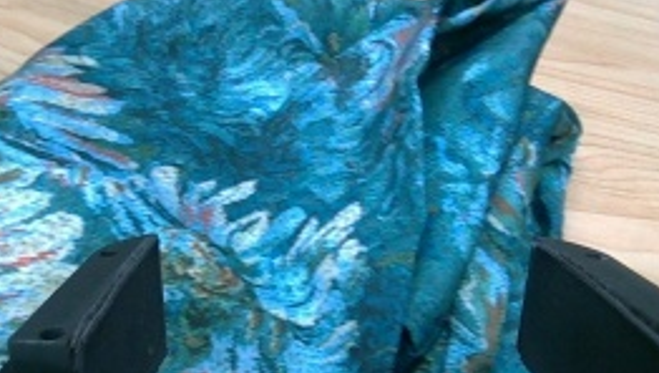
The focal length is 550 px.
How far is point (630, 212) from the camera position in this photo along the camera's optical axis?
0.683 feet

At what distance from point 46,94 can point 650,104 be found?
0.249 m

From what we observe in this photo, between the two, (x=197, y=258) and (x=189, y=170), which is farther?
(x=189, y=170)

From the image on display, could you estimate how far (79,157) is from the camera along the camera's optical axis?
6.04 inches

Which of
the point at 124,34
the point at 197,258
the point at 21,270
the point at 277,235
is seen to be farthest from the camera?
the point at 124,34

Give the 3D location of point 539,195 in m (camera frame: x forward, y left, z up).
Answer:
(0.194, -0.072, -0.003)

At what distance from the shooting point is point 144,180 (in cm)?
16.5

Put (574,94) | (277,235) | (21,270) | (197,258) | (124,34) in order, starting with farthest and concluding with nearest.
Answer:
(574,94)
(124,34)
(277,235)
(197,258)
(21,270)

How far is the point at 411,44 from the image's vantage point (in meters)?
0.190

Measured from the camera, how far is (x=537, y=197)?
0.194 meters

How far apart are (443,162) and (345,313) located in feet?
0.185

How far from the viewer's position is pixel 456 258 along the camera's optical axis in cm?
14.6

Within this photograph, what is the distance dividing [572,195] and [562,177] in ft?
0.043

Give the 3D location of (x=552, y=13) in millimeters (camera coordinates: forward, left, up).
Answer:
(199, -76, 59)

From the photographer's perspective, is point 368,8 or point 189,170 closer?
point 189,170

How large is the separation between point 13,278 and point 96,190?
0.034 m

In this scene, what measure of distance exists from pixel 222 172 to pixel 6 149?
7.0cm

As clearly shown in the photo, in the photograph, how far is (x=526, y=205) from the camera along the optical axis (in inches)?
6.84

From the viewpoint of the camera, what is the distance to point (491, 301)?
6.09 inches

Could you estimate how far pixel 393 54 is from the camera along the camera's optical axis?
21.2 centimetres

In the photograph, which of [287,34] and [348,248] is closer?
[348,248]

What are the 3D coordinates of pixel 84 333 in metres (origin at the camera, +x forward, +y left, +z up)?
(0.063, 0.030, -0.018)
